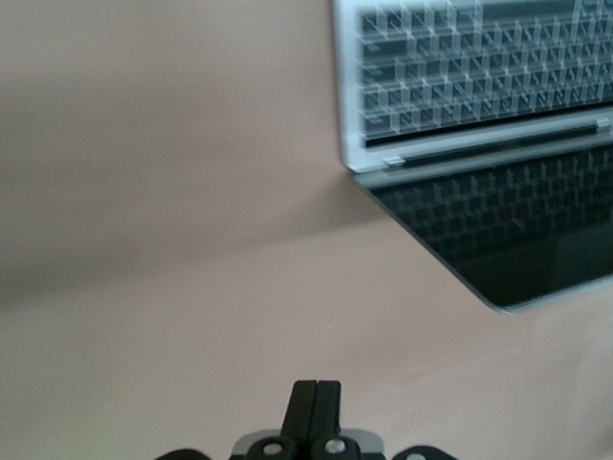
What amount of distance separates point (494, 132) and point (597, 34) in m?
0.123

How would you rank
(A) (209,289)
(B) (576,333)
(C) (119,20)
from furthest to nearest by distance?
1. (B) (576,333)
2. (A) (209,289)
3. (C) (119,20)

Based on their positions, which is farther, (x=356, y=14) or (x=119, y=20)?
(x=356, y=14)

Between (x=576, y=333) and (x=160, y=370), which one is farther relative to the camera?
(x=576, y=333)

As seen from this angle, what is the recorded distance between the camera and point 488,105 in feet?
1.339

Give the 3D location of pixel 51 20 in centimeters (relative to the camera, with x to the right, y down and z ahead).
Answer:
(-15.2, -12.5, 30.4)

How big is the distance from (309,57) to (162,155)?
0.415 ft

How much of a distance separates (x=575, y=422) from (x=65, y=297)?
69.9cm

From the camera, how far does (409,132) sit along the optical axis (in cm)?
40.0

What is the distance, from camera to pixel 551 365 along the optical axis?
2.009ft

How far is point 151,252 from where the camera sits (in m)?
0.388

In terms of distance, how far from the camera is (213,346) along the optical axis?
17.50 inches

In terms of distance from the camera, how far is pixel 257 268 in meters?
0.422

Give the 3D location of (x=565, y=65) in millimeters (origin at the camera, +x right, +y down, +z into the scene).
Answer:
(228, -145, 411)

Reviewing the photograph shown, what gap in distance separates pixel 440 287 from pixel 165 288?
26.5 centimetres

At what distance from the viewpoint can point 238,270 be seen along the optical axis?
0.417 meters

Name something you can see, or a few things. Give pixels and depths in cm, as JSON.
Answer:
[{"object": "laptop", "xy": [497, 55], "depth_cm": 38.9}]

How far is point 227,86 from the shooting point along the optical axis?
34.8cm
